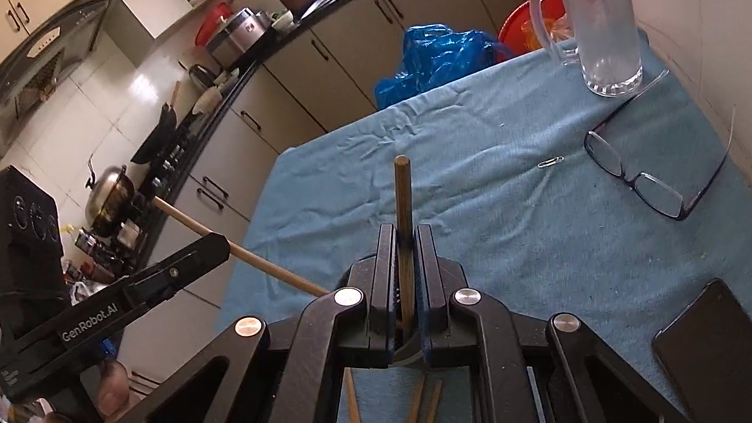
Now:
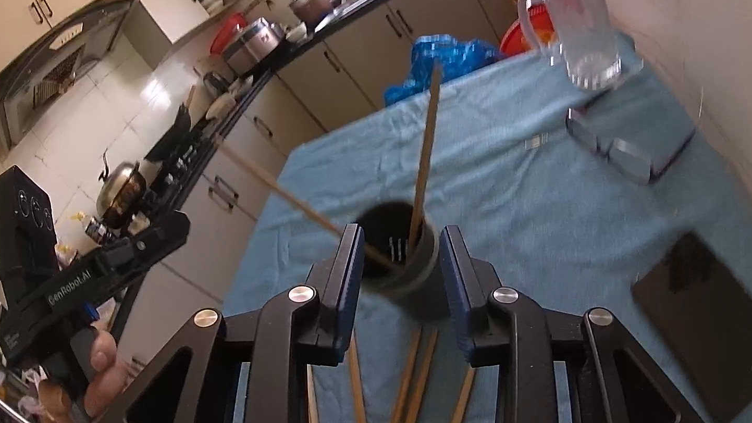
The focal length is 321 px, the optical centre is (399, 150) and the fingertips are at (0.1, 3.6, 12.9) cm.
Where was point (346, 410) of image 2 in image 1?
out of view
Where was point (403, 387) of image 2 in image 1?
out of view
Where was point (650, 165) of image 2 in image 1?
[680, 200]
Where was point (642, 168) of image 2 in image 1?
[671, 201]
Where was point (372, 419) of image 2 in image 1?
out of view
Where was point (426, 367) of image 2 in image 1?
[430, 419]
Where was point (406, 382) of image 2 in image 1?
out of view
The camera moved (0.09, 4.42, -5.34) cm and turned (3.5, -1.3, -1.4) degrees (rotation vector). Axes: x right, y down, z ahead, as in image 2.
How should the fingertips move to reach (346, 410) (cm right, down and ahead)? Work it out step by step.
Same point in image 1: out of view, so can't triangulate
Depth ≈ 23.2 cm
Right of the camera ≈ -5.2 cm
Down from the camera ≈ 25.2 cm
From the fingertips = (right, down, depth) − fingertips = (-5.2, 25.2, 23.2) − (0.1, 3.6, 12.9) = (-5.3, 21.6, 10.3) cm
Is that point where the fingertips would close? no
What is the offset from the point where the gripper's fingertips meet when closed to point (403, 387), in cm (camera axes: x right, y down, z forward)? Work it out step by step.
Same point in image 1: out of view, so can't triangulate
Depth ≈ 22.4 cm
Right of the camera ≈ 0.3 cm
Down from the camera ≈ 20.7 cm
From the fingertips = (right, down, depth) − fingertips = (0.3, 20.7, 22.4) − (0.1, 3.6, 12.9) = (0.2, 17.1, 9.5) cm
Is that point where the fingertips would close? no
